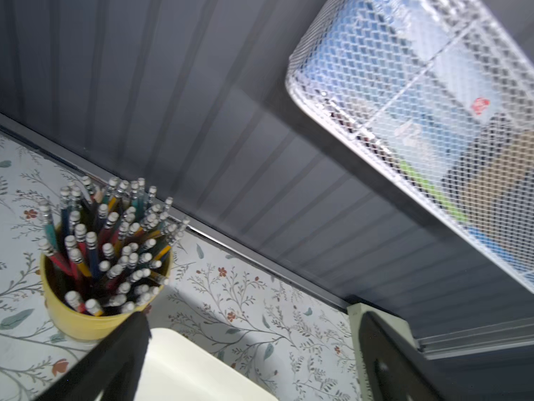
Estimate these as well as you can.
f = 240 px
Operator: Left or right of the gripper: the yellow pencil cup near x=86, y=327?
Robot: left
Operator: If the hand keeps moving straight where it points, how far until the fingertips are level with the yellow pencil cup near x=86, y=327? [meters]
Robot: roughly 0.083 meters
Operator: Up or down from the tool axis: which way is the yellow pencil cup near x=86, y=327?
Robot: down
